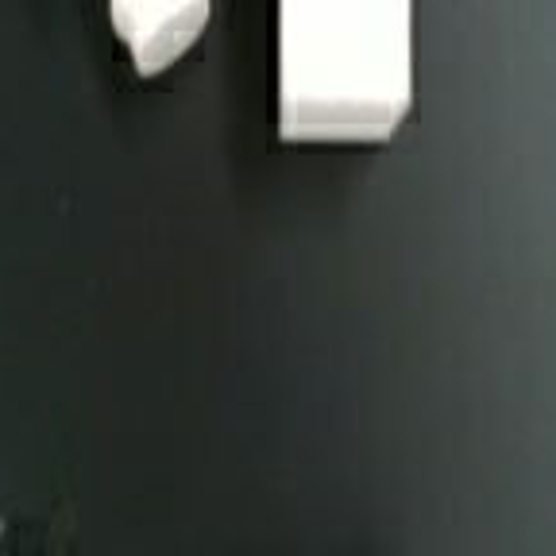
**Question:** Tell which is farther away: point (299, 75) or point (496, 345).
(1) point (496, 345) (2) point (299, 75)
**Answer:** 1

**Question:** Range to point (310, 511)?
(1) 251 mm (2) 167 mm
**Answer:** 2

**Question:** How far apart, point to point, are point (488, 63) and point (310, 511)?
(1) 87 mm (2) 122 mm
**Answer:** 1

